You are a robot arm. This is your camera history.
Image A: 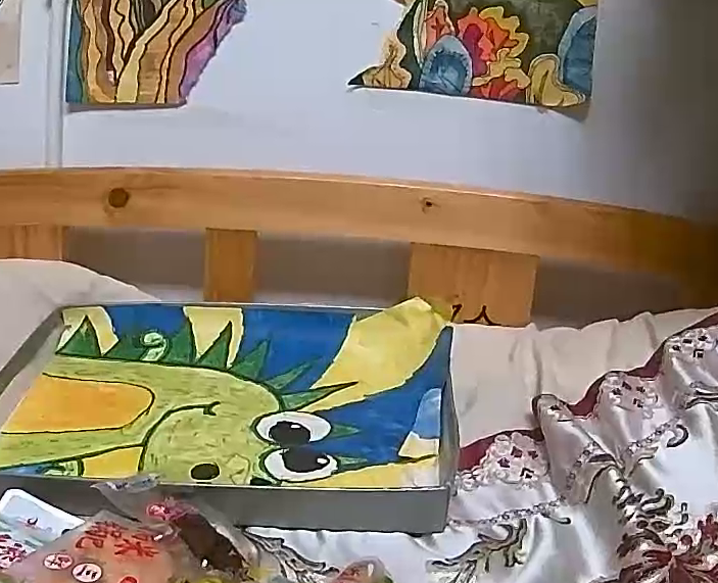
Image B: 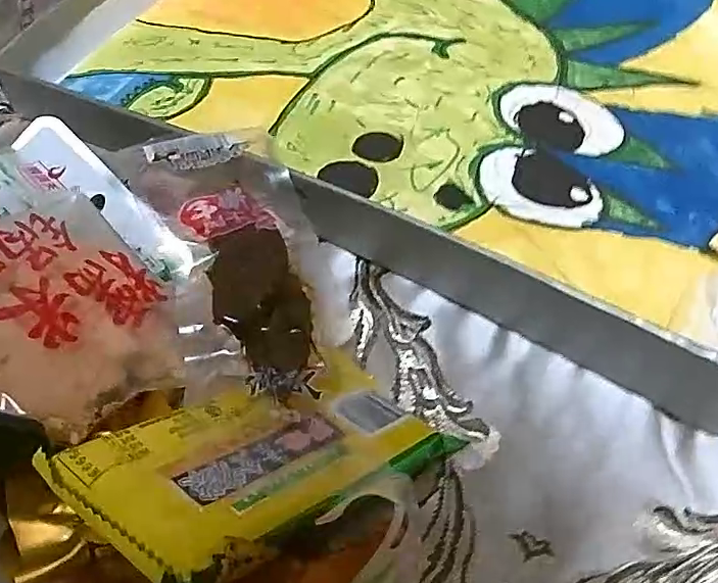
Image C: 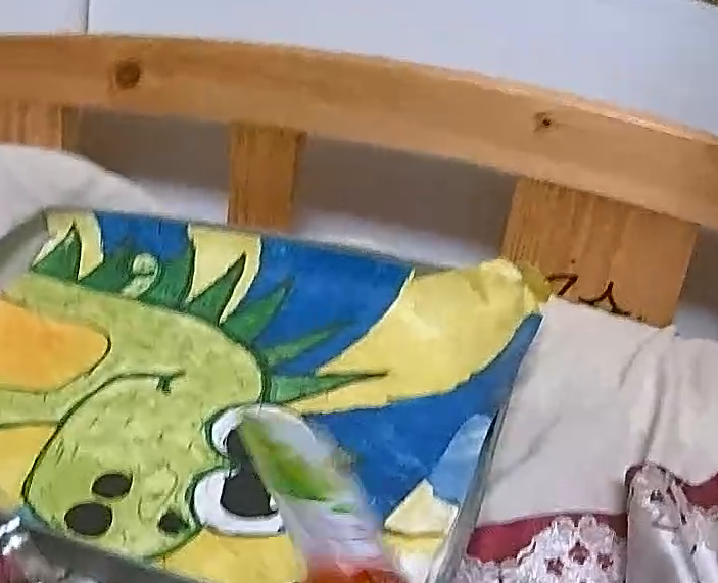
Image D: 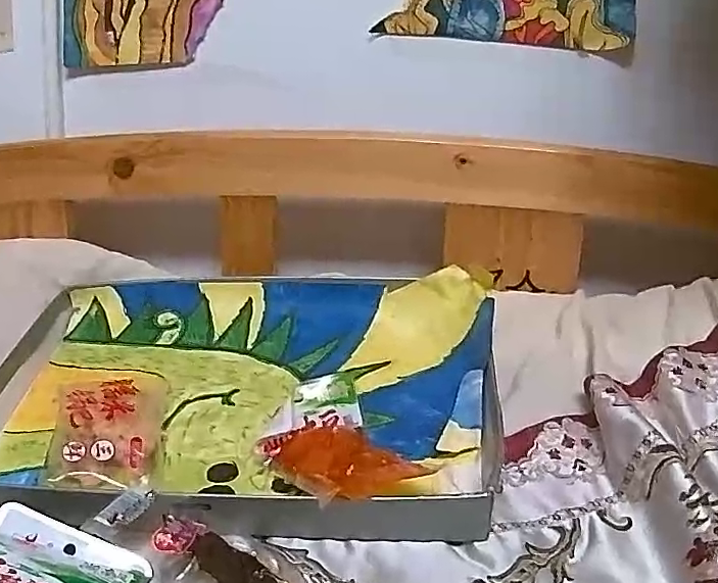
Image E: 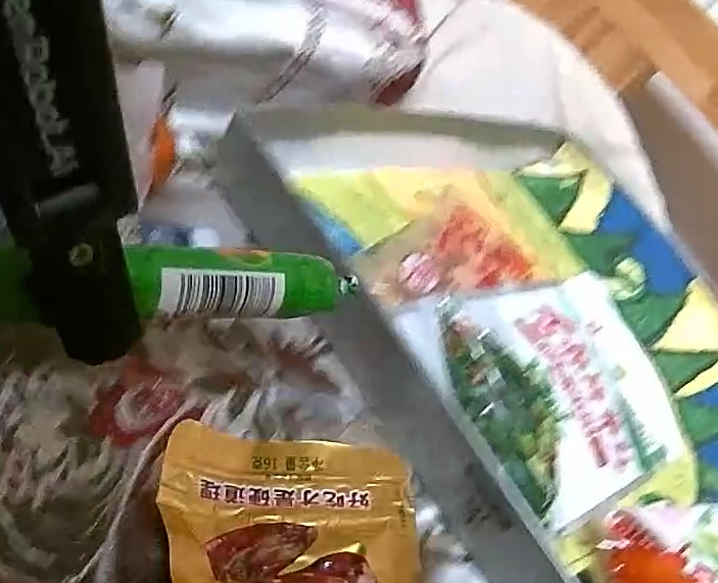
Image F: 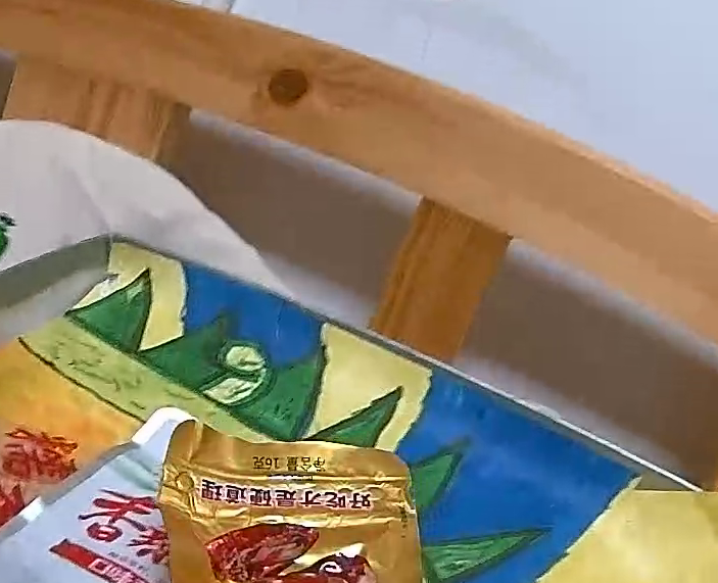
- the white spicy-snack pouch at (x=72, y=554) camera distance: 19.0 cm
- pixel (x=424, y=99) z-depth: 35.7 cm
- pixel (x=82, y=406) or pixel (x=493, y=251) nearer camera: pixel (x=82, y=406)
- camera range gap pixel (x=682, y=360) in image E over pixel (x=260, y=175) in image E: 9.6 cm
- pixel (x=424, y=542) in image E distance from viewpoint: 23.2 cm
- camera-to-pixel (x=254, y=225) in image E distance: 30.0 cm
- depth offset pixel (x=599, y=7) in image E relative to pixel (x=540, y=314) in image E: 16.9 cm
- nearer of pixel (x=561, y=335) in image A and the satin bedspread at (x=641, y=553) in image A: the satin bedspread at (x=641, y=553) in image A
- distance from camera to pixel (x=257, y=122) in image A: 74.1 cm
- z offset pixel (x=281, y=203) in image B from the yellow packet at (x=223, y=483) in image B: 8.1 cm
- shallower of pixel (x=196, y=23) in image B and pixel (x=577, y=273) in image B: pixel (x=577, y=273) in image B
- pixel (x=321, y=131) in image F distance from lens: 37.1 cm
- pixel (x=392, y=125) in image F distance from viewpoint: 36.2 cm
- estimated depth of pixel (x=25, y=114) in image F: 42.0 cm
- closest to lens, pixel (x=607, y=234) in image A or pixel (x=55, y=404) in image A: pixel (x=55, y=404) in image A
